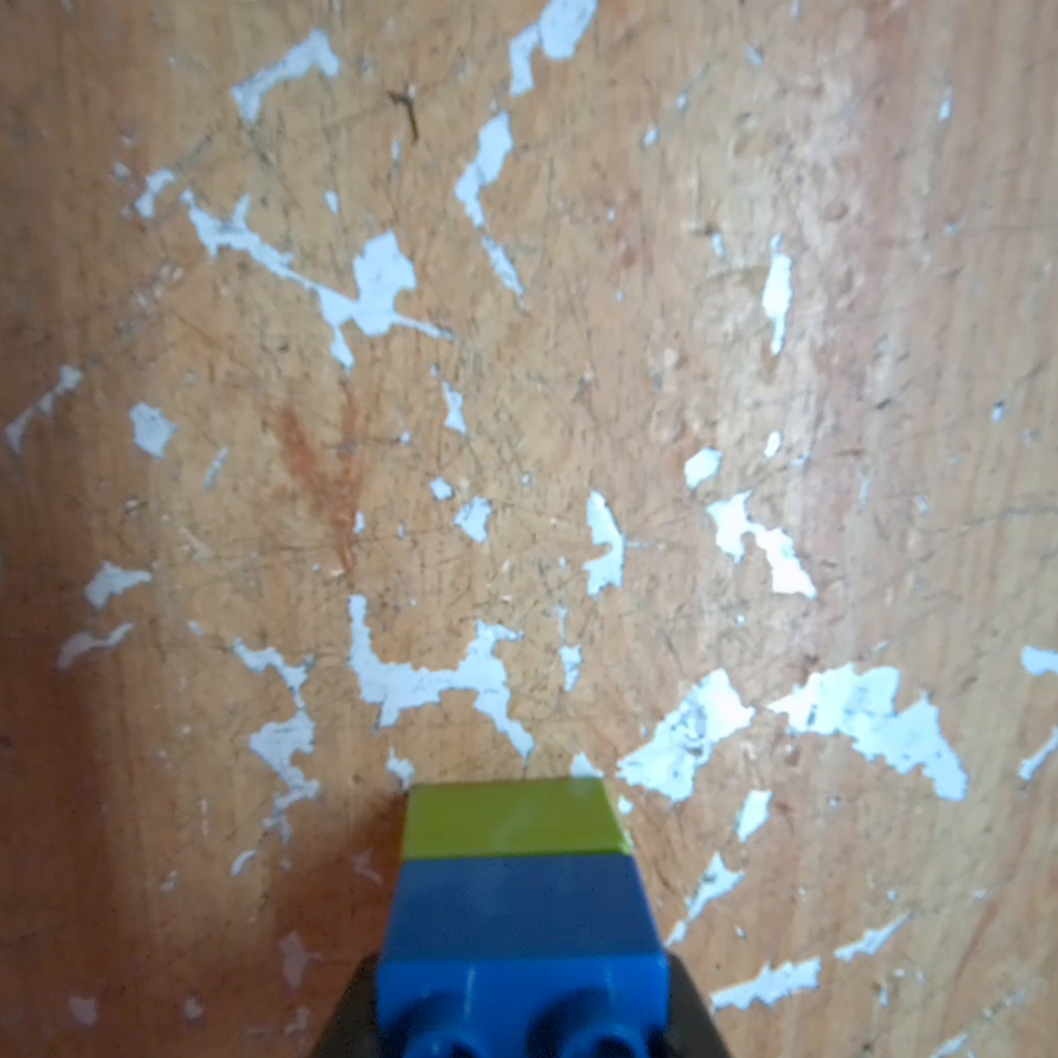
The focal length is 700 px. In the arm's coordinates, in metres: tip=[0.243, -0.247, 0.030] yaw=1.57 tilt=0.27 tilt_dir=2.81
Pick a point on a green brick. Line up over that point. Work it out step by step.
Green brick: pixel (471, 818)
Spot straight below the gripper: (521, 991)
Gap right in the picture: about -0.006 m
Gap up in the picture: about 0.021 m
Picture right, in the arm's axes = (cos(yaw), sin(yaw)) = (cos(1.57), sin(1.57)) = (0.001, 1.000)
Picture up, in the arm's axes = (-sin(yaw), cos(yaw)) = (-1.000, 0.001)
Move = gap right * picture right + gap up * picture up = -0.006 * (0.001, 1.000) + 0.021 * (-1.000, 0.001) = (-0.021, -0.006) m
Goal = tip + move = (0.243, -0.247) + (-0.021, -0.006) = (0.222, -0.253) m
Length of the move = sqrt((-0.021)^2 + (-0.006)^2) = 0.022 m
Lined up before the move (within 0.02 m)? 0.022 >= 0.02, so no
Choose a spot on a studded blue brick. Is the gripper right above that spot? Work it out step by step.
Studded blue brick: pixel (526, 965)
Spot straight below the gripper: (521, 991)
Gap right in the picture: about -0.001 m
Gap up in the picture: about 0.020 m
Picture right, in the arm's axes = (cos(yaw), sin(yaw)) = (cos(1.57), sin(1.57)) = (0.001, 1.000)
Picture up, in the arm's axes = (-sin(yaw), cos(yaw)) = (-1.000, 0.001)
Move = gap right * picture right + gap up * picture up = -0.001 * (0.001, 1.000) + 0.020 * (-1.000, 0.001) = (-0.020, -0.001) m
Goal = tip + move = (0.243, -0.247) + (-0.020, -0.001) = (0.223, -0.248) m
Length of the move = sqrt((-0.020)^2 + (-0.001)^2) = 0.02002 m
Lined up (within 0.02 m)? 0.02002 >= 0.02, so no
